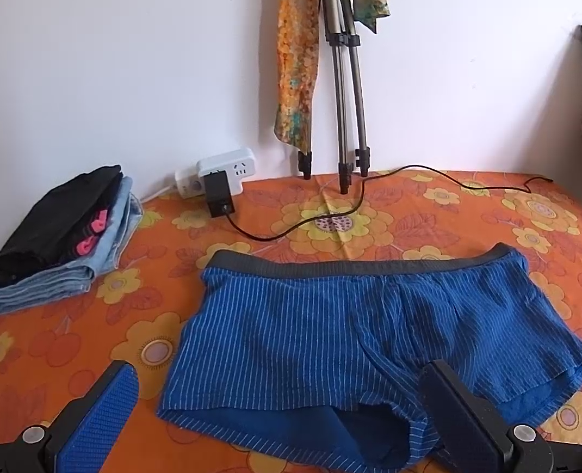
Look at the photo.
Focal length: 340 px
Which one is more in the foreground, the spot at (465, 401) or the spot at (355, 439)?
the spot at (465, 401)

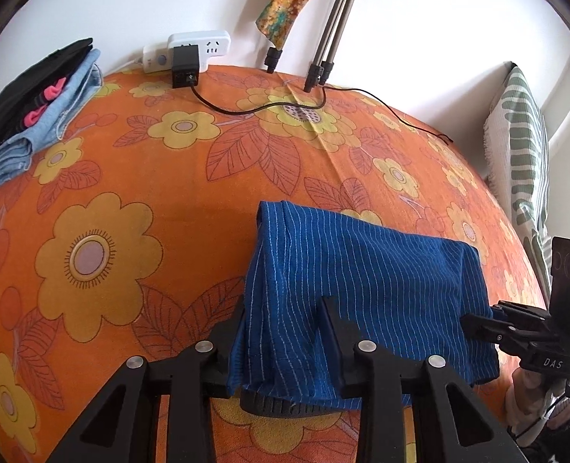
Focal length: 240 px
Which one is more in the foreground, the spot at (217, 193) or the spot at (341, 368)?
the spot at (341, 368)

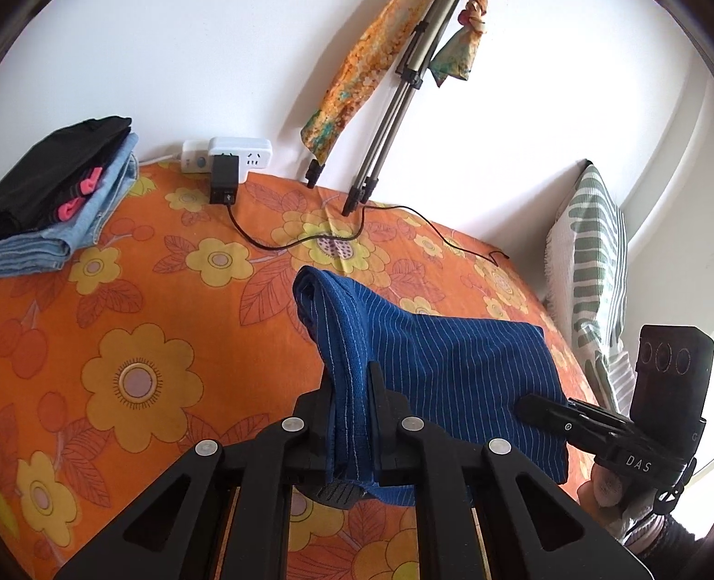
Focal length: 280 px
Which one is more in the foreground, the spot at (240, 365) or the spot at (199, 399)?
the spot at (199, 399)

